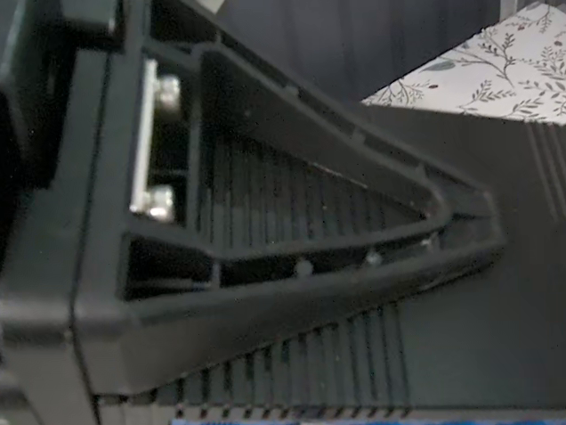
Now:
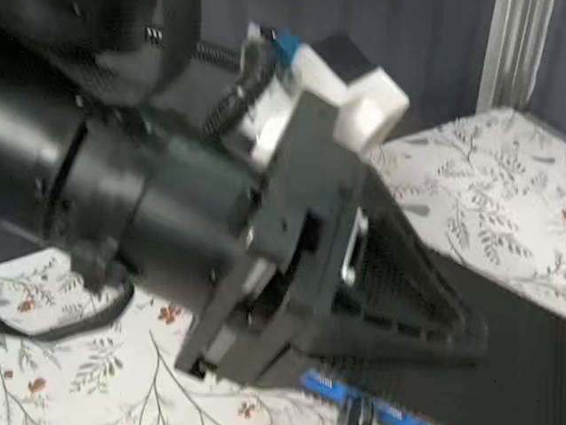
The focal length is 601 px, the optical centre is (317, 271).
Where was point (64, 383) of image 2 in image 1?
out of view
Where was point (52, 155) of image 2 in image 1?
moved
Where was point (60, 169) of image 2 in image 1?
moved
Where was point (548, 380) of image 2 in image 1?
moved
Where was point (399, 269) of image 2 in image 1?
moved
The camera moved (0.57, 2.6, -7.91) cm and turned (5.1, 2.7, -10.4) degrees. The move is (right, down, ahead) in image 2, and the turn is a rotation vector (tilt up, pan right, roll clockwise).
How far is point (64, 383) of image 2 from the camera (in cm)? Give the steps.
Match in image 1: out of view, so can't triangulate
Estimated depth ≈ 42.6 cm
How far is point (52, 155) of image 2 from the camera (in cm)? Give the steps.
Match in image 1: it moved, so can't triangulate
Estimated depth ≈ 17.7 cm
